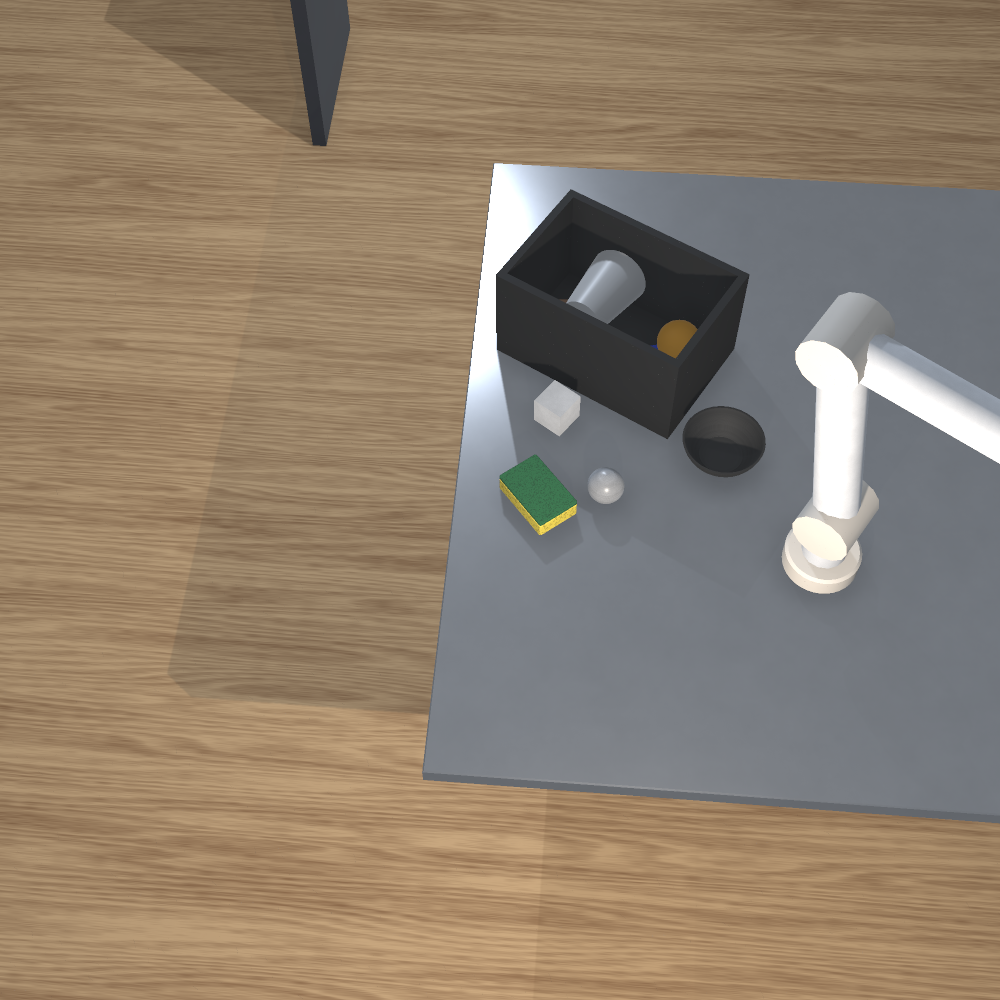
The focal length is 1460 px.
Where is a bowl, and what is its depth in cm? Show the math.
Position in the image: (723, 441)
Edges: (683, 441), (765, 441)
Size in the image = 765 - 683 = 82 px
Real size: about 11.6 cm
Distance = focal length * real size / size in the image = 1460 * 11.6 / 82 = 206.5 cm
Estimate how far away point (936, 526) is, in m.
2.04
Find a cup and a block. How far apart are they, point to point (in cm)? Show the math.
Cup: at (608, 286), depth: about 212.3 cm
Block: at (557, 407), depth: about 209.5 cm
Gap across the image: about 19.3 cm
Depth gap = 212.3 - 209.5 = 2.8 cm
Total distance = sqrt(gap across the image^2 + depth gap^2) = sqrt(19.3^2 + 2.8^2) = 19.5 cm
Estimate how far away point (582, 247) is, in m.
2.22
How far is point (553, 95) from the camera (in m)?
3.67
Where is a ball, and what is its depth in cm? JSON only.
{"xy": [605, 485], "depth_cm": 202.3}
